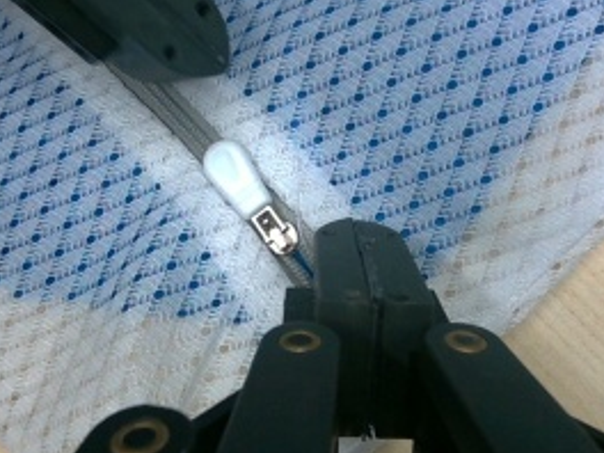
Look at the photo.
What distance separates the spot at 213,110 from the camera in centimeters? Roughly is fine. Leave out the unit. 12
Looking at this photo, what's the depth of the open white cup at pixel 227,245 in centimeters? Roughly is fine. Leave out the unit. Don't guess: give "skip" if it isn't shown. skip
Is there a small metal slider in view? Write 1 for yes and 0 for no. 1
